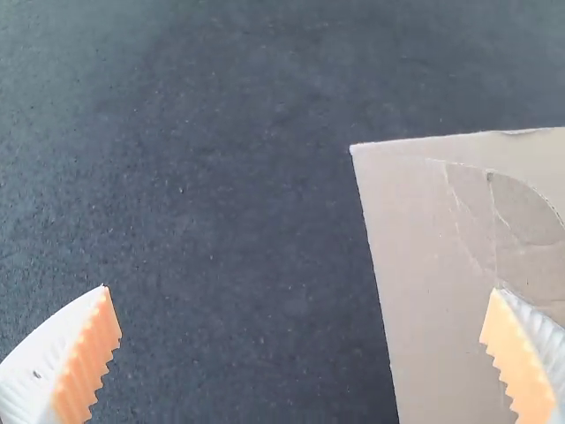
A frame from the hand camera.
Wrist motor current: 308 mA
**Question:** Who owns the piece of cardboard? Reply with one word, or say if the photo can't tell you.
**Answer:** Unknown

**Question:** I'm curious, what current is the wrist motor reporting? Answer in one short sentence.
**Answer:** The wrist motor is reporting a current of 308 mA.

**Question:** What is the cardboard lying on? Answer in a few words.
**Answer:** A dark, speckled surface

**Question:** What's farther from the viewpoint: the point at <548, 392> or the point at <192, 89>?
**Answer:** The point at <192, 89>

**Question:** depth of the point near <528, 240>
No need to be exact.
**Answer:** 19 cm

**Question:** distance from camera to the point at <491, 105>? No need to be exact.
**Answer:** 37 cm

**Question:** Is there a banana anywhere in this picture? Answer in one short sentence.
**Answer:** No, there is no banana in this picture.

